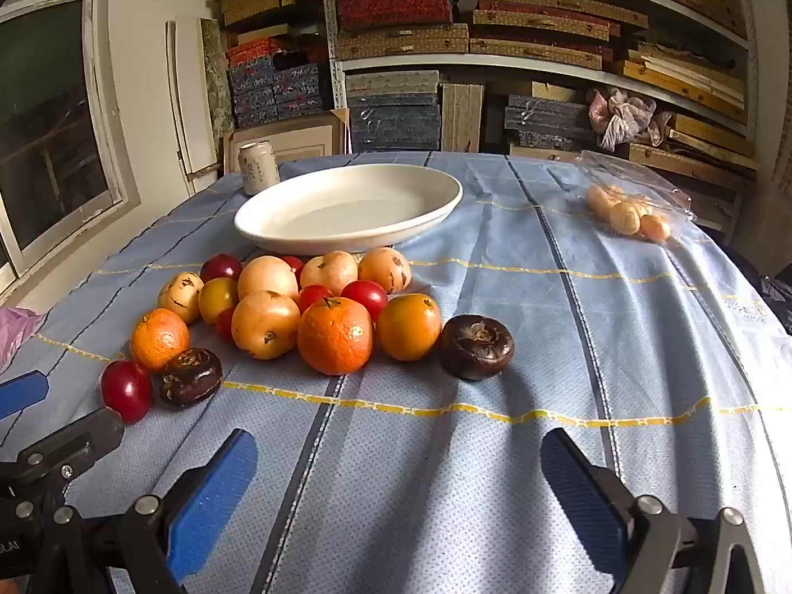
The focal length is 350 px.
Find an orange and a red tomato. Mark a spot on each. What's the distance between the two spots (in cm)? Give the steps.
Orange: pixel (335, 327), depth ~ 18.4 cm
Red tomato: pixel (370, 294), depth ~ 22.1 cm
Gap in the image plane ~ 2.7 cm
Depth gap = 22.1 - 18.4 = 3.7 cm
Straight-line distance = sqrt(gap in the image plane**2 + depth gap**2) = sqrt(2.7**2 + 3.7**2) = 4.6 cm
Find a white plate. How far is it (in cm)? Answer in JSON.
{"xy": [357, 208], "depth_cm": 40.0}
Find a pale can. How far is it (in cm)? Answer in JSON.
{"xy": [257, 165], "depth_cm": 48.2}
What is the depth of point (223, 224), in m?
0.430
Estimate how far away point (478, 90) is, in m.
1.108
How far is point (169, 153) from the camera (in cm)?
111.9
